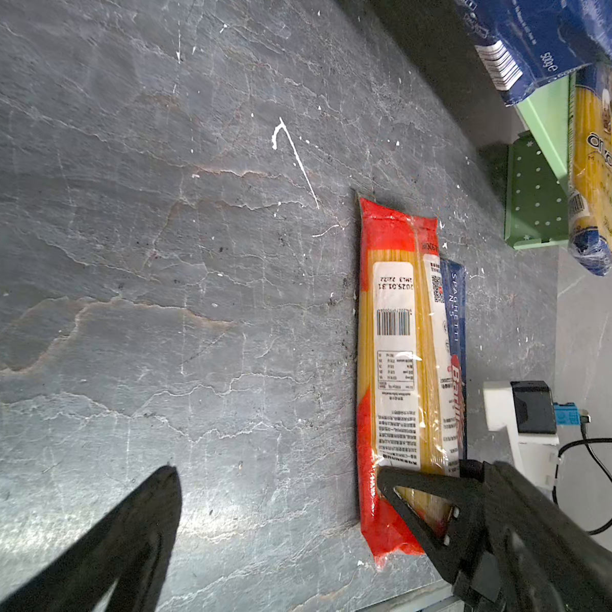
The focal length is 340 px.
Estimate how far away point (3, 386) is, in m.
0.15
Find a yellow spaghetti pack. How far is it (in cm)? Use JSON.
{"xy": [595, 169], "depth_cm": 35.3}
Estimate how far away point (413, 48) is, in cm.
40.2
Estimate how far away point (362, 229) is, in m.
0.31
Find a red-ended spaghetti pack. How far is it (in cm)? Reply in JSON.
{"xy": [408, 396], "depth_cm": 28.8}
